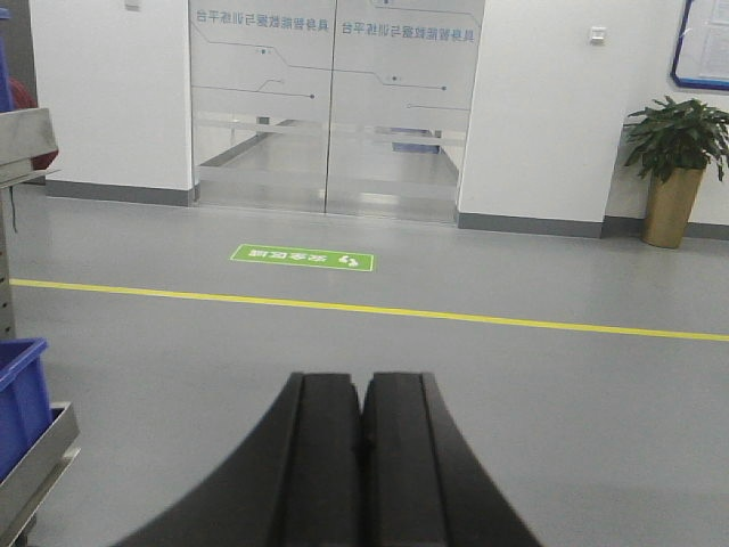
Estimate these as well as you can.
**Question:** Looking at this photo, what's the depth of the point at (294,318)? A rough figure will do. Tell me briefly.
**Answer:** 8 ft, roughly.

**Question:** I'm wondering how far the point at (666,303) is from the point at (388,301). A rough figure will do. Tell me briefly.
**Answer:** Around 5 ft, point to point.

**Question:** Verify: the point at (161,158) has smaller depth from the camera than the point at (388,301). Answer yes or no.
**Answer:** no

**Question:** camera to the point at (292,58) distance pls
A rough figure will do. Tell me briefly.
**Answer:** Depth: 12 ft.

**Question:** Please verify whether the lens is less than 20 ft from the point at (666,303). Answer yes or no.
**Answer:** yes

